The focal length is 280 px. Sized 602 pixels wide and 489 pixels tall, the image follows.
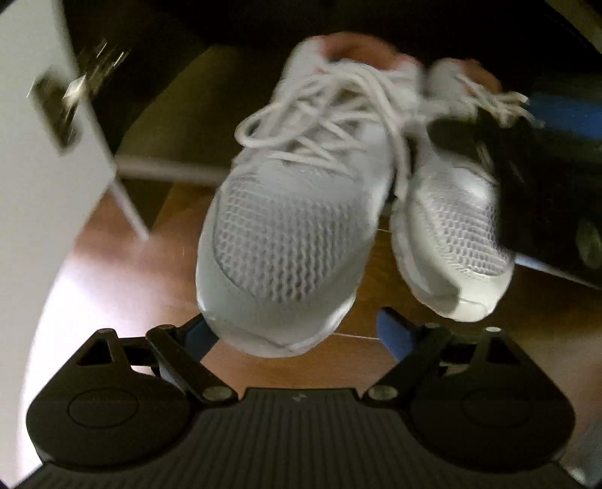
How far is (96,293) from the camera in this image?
0.273 meters

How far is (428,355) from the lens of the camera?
0.078 metres

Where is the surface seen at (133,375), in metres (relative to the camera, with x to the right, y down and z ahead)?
(-0.047, 0.035, 0.062)

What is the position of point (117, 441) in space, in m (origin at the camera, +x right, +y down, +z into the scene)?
(-0.038, 0.040, 0.039)

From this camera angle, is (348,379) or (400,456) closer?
(400,456)

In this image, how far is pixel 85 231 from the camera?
0.306 m

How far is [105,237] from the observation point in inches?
12.00

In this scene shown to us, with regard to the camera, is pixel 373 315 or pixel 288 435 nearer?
pixel 288 435

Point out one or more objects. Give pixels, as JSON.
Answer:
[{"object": "open white cabinet door", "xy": [41, 158]}]

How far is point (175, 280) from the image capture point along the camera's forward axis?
0.298 metres

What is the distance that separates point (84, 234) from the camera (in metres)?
0.304

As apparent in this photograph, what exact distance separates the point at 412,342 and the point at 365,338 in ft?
0.679

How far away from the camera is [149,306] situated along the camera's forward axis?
0.279 m

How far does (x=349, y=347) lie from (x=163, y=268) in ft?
0.751

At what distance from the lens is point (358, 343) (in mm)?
293

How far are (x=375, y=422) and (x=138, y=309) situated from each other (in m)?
0.303
